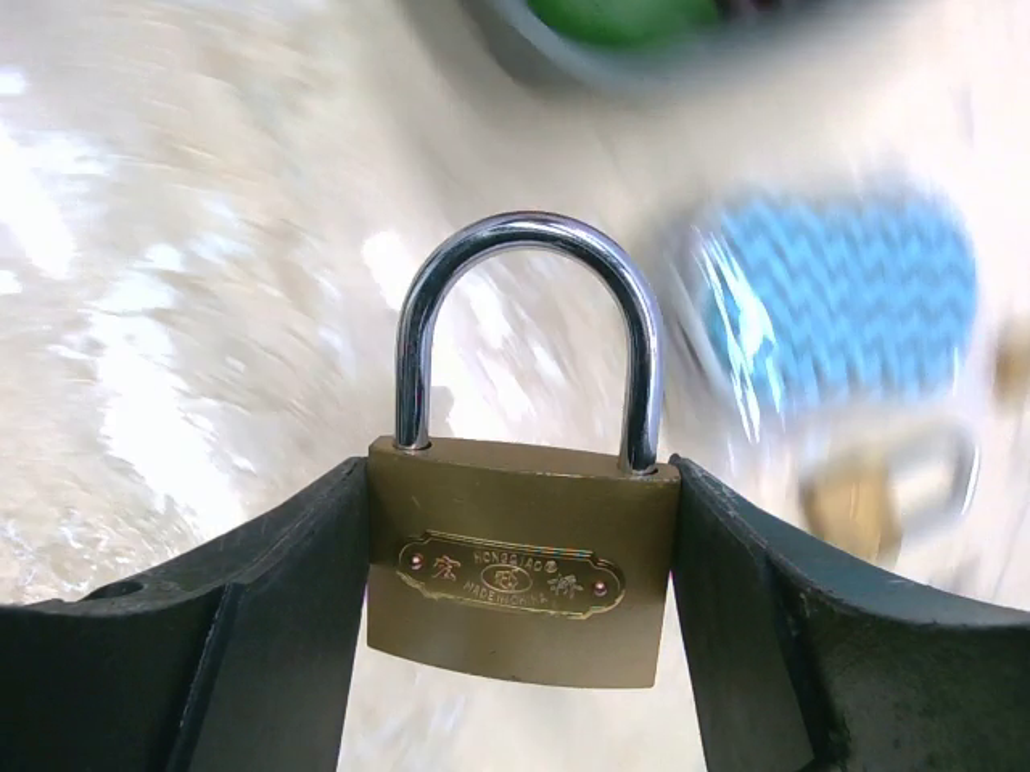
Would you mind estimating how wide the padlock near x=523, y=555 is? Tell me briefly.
The padlock near x=523, y=555: about 54 mm.
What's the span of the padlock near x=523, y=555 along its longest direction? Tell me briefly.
Best guess, 100 mm.
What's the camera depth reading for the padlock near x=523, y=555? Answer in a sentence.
It's roughly 130 mm from the lens.
